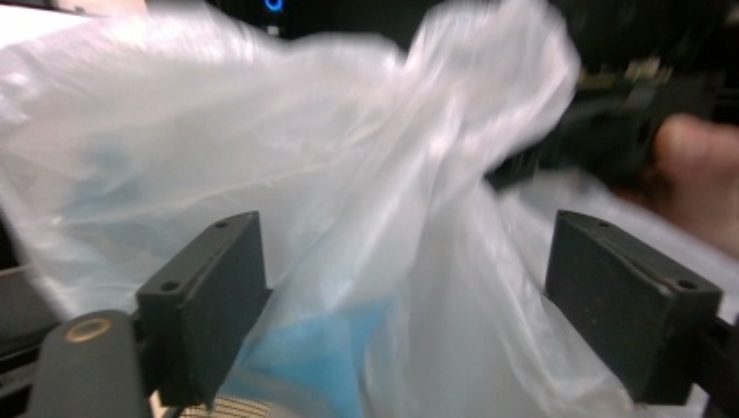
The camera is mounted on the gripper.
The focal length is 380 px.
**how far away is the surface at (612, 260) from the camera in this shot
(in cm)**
7.5 centimetres

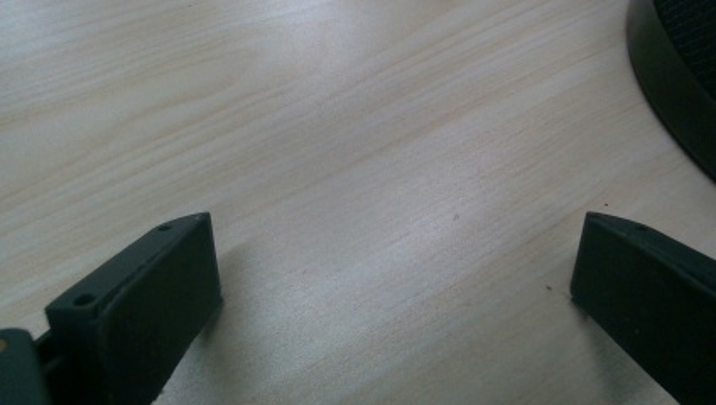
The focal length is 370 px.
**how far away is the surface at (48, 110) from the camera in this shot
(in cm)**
13.0 centimetres

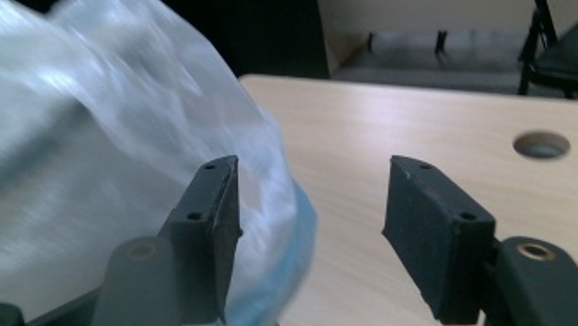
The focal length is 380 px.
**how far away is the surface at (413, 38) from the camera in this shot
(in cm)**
210.9 centimetres

